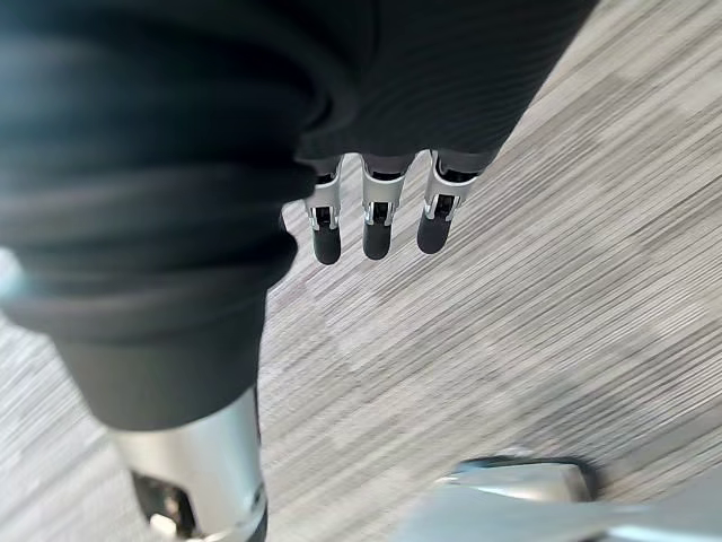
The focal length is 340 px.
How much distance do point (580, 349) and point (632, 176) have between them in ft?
0.80

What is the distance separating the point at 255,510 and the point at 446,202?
13.3cm

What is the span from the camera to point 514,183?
519 mm

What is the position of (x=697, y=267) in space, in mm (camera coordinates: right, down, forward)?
(428, -25, 420)

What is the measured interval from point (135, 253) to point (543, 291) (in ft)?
1.72

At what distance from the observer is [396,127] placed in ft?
0.22

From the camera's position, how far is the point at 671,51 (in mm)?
471

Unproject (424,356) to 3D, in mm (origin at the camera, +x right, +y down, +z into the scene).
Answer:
(110, 106, 523)

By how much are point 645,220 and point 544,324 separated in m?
0.19

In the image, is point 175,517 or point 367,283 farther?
point 367,283

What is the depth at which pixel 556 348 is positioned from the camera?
460mm

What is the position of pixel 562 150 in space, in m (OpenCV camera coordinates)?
(0.307, -0.199, 0.501)

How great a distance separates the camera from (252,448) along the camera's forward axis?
0.249 feet

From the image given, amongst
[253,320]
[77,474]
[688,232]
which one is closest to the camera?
[253,320]

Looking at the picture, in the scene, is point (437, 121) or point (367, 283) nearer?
point (437, 121)

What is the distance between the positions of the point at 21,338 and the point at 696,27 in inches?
60.80

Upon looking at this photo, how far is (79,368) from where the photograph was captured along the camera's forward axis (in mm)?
52

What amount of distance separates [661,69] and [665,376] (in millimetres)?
422

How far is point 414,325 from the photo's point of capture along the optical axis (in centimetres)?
53.7

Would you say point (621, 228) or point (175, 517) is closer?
point (175, 517)

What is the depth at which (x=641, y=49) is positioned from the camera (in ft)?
1.60

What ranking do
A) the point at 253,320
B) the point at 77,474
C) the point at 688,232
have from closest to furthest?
the point at 253,320, the point at 688,232, the point at 77,474

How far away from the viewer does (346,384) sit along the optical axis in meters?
0.56
